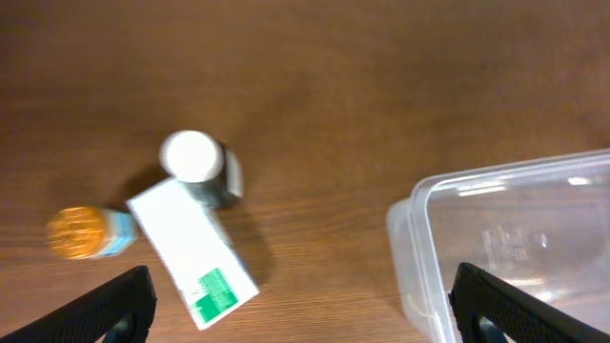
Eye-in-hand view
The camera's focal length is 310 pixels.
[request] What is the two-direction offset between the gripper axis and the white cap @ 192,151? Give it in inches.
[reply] left by 2.7 inches / up by 0.1 inches
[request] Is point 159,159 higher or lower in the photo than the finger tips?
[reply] higher
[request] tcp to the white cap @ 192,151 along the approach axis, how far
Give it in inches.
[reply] 4.0 inches
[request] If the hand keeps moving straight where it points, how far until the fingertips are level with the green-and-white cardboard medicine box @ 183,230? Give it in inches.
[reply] 5.3 inches
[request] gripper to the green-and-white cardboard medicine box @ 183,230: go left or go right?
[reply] left
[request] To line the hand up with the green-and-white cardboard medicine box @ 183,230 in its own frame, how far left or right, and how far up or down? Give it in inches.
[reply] left by 3.9 inches / down by 3.2 inches
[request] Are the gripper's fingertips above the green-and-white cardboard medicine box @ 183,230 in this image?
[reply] no
